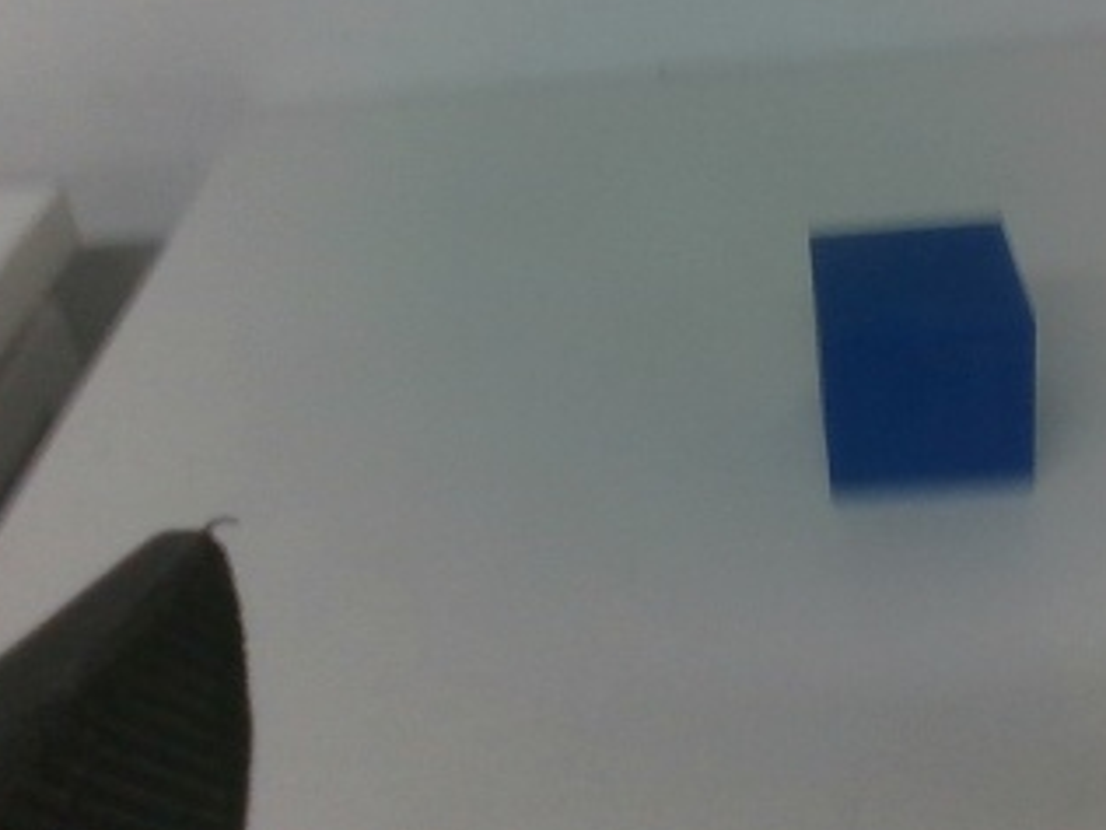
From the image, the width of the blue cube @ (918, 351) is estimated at 5.0cm.
